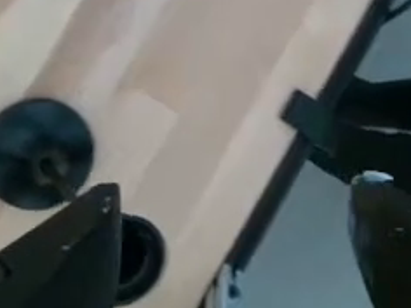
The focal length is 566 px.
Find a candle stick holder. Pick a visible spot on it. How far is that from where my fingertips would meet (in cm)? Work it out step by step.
Where the fingertips would meet: pixel (231, 200), depth ≈ 11.0 cm
Candle stick holder: pixel (37, 150), depth ≈ 33.8 cm
Ahead = object depth - fingertip depth = 33.8 - 11.0 = 22.8 cm
Right of the fingertips ≈ -9.5 cm
Down from the fingertips ≈ 1.0 cm
Distance = √(ahead² + right² + down²) = √(22.8² + (-9.5)² + 1.0²) = 24.7 cm
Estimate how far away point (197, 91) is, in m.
0.387
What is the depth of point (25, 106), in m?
0.338
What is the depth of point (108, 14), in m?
0.355
